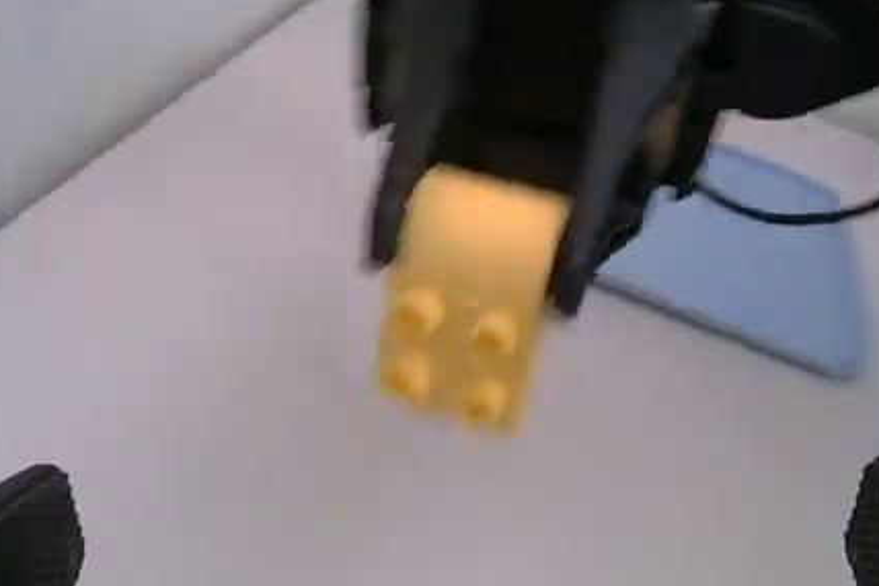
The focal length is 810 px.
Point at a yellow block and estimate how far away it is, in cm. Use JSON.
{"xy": [477, 301], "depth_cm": 15.5}
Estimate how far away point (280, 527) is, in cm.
38.2
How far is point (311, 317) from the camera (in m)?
0.492
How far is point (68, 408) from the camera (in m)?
0.403
